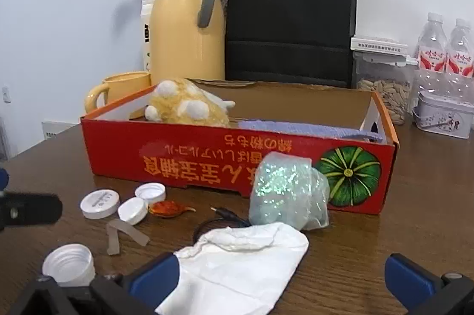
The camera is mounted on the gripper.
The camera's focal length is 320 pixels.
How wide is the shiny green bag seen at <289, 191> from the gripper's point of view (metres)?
About 0.056 metres, judging by the image.
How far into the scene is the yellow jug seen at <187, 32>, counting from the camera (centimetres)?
Maybe 46.6 centimetres.
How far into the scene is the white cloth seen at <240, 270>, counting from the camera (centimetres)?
About 19.9 centimetres.
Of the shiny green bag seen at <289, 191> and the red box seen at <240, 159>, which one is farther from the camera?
The red box is deeper.
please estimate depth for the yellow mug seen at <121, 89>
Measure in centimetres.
Around 49.7 centimetres.
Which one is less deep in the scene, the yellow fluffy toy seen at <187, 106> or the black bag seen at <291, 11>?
The yellow fluffy toy, by the look of it.
